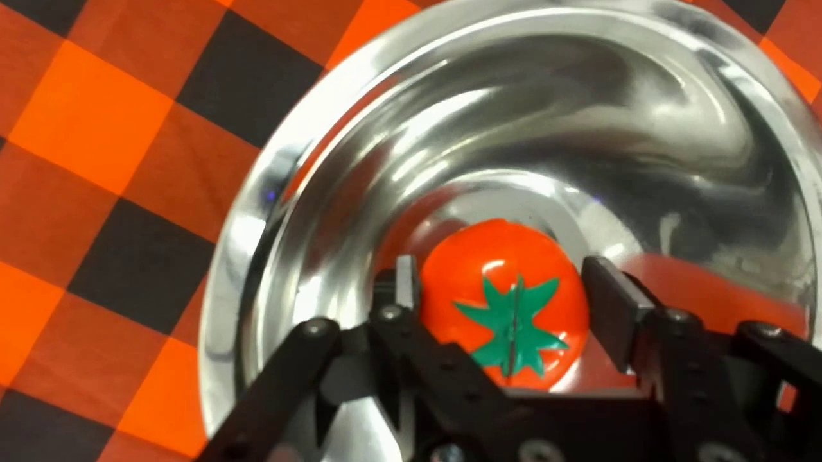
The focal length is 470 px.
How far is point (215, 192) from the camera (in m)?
0.180
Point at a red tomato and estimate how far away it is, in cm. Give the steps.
Location: (514, 283)
Edges: (436, 247), (581, 352)
Apparent size = √((581 − 436)² + (352 − 247)²) = 179 px
Physical size ≈ 5.7 cm
Depth = focal length × physical size ÷ apparent size = 470 × 5.7 ÷ 179 = 15.0 cm
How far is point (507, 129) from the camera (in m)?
0.166
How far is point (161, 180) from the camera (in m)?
0.177
